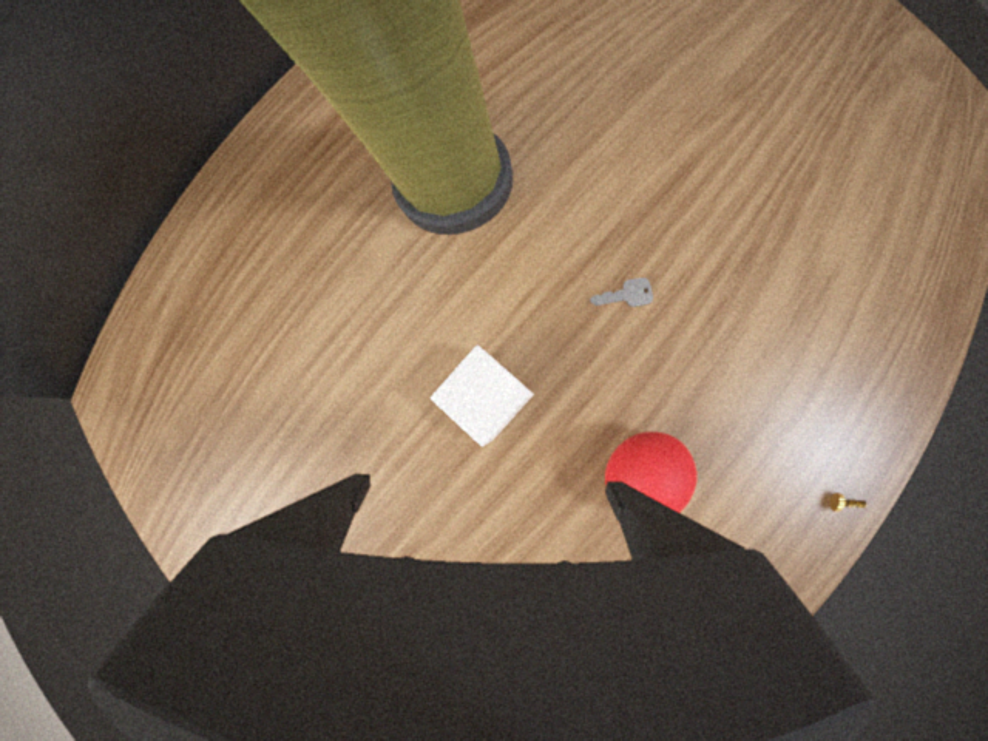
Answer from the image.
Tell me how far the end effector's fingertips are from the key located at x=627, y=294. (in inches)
7.4 inches.
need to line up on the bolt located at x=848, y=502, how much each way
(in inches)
Right: 10.5 inches, down: 3.2 inches.
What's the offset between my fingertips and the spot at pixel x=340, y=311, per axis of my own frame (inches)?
Left: 4.5 inches, up: 1.6 inches, forward: 7.2 inches.
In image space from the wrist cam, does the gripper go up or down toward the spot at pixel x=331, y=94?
Up.
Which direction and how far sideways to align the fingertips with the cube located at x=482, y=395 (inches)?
Left: 0.2 inches.
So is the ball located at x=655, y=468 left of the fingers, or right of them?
Right.
